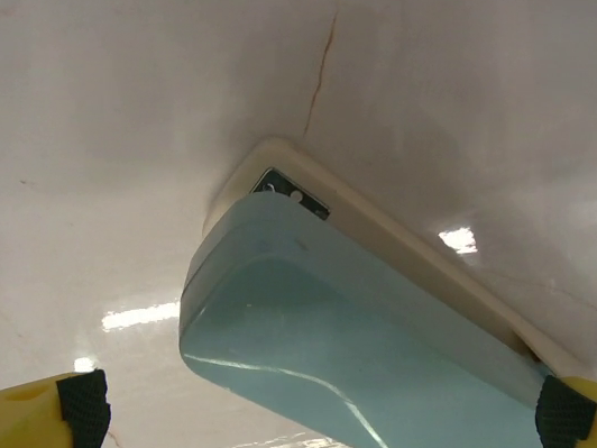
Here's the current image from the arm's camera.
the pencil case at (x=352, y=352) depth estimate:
3 in.
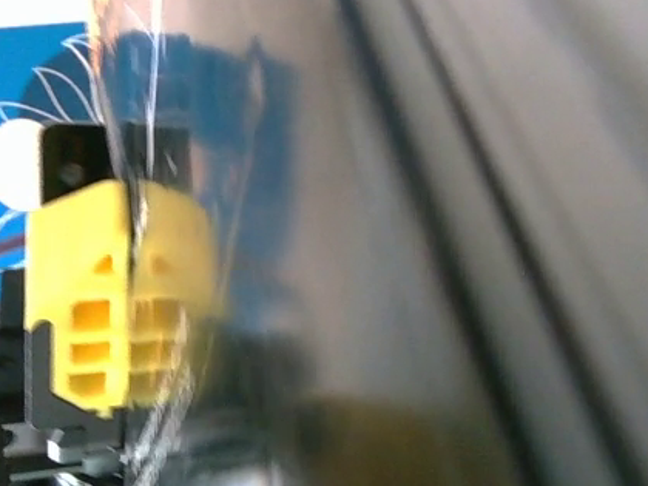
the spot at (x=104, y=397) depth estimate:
6 in.
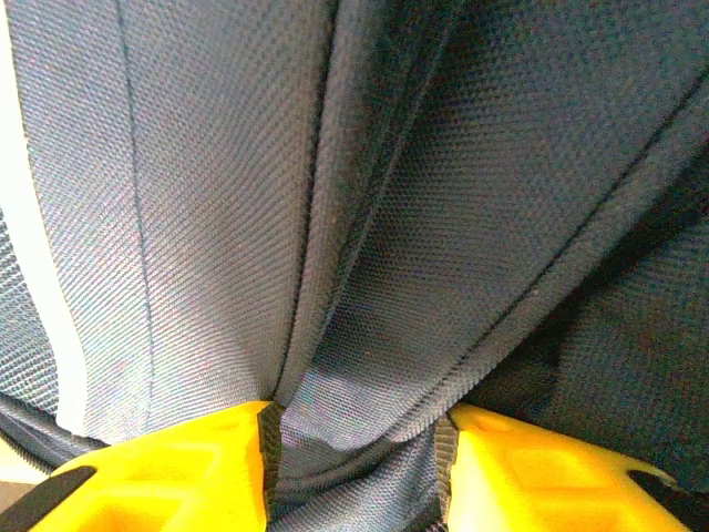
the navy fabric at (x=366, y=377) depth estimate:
3 in.
